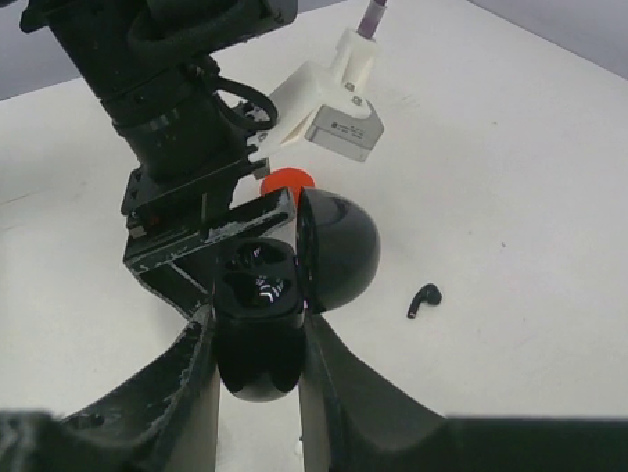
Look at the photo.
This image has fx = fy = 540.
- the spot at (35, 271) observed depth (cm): 43.4
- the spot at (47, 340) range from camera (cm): 38.5
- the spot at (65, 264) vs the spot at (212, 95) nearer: spot at (212, 95)
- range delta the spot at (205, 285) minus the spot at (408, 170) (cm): -19.7
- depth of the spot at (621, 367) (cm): 37.1
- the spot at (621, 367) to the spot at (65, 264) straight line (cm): 42.5
